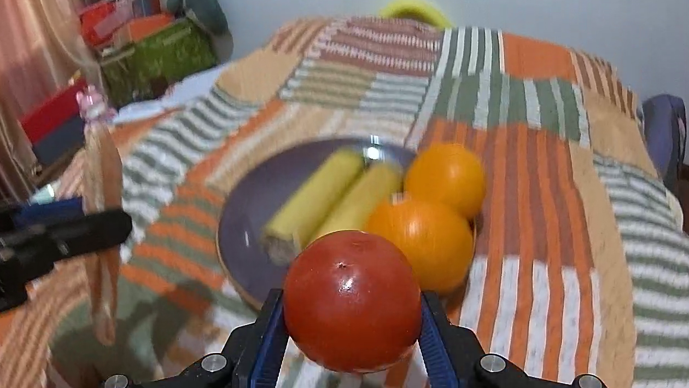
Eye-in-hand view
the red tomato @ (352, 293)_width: 4.4cm
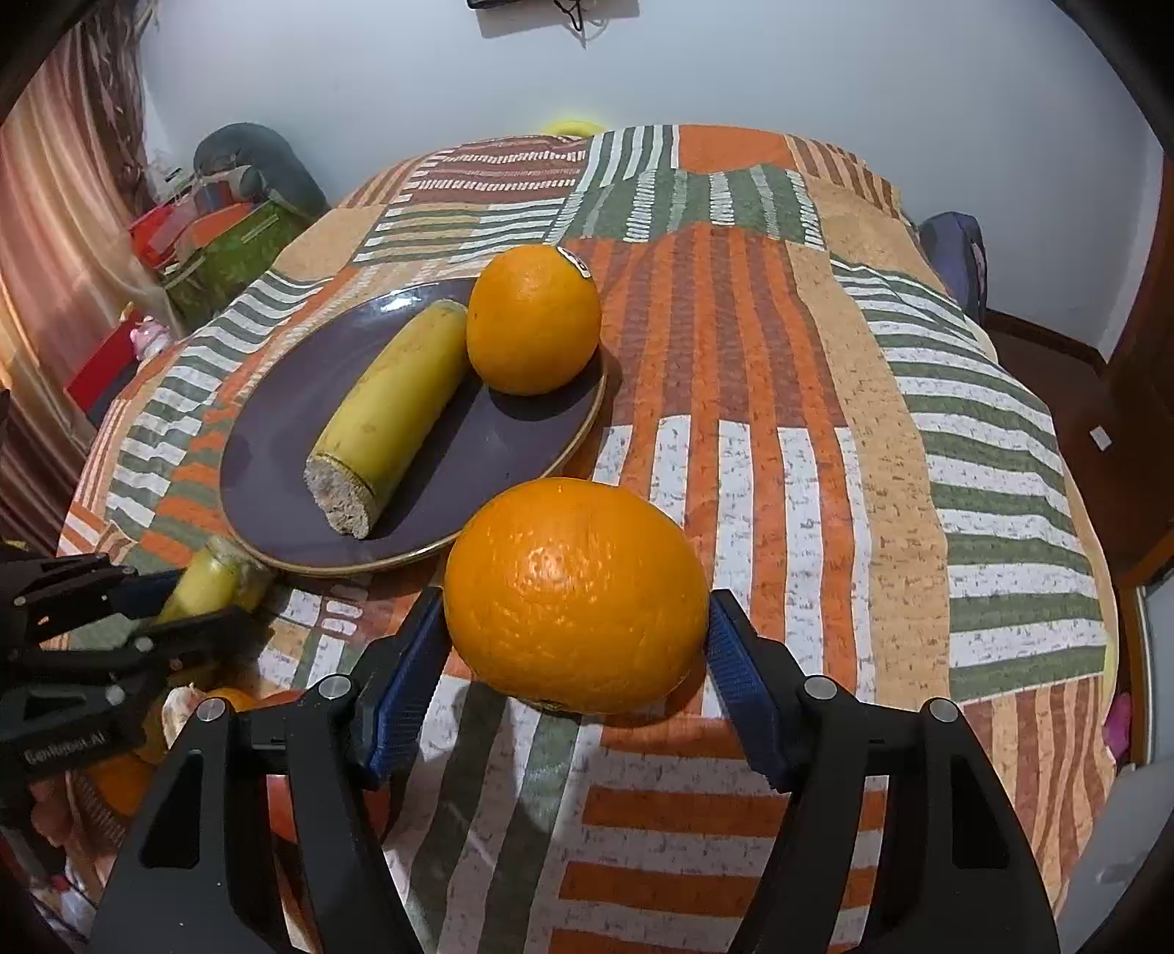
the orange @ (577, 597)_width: 6.0cm
